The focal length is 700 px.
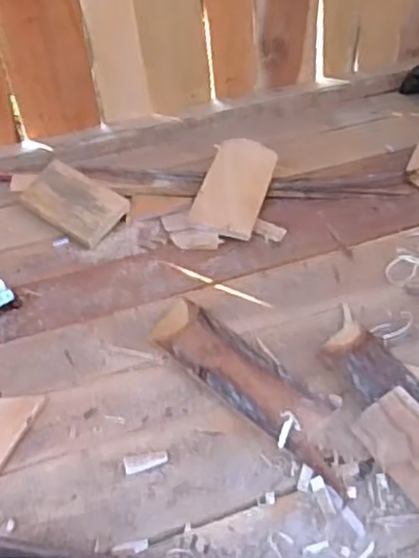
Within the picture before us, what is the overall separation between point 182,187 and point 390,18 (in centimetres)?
59.3

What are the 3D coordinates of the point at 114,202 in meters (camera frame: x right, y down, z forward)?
(-0.146, -0.118, 1.069)

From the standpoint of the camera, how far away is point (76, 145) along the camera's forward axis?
1.19m

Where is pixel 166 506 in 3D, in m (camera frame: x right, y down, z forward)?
(-0.046, 0.238, 0.761)

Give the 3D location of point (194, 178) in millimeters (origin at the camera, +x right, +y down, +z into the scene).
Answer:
(-24, -159, 1109)

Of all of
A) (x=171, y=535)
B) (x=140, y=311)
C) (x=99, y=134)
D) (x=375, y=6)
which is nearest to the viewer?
(x=171, y=535)

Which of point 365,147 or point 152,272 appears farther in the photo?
point 365,147

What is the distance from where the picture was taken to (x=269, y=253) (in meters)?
1.03

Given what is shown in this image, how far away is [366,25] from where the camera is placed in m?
1.35

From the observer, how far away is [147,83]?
120.8 centimetres

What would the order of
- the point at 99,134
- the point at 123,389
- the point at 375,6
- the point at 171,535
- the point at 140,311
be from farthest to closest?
the point at 375,6 > the point at 99,134 > the point at 140,311 > the point at 123,389 > the point at 171,535

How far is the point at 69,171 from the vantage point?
107.9 cm

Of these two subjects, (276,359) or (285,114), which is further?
(285,114)

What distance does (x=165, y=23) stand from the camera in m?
1.16

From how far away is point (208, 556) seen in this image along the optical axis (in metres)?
0.72

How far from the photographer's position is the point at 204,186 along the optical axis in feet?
3.58

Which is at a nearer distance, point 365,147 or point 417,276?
point 417,276

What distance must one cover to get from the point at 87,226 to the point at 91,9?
1.159ft

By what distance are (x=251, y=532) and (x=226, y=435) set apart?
0.11 m

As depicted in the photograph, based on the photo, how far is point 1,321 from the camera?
93.5 centimetres

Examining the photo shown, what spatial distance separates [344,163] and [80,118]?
1.564 ft

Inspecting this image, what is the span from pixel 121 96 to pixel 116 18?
140mm

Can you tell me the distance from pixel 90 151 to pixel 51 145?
0.224ft
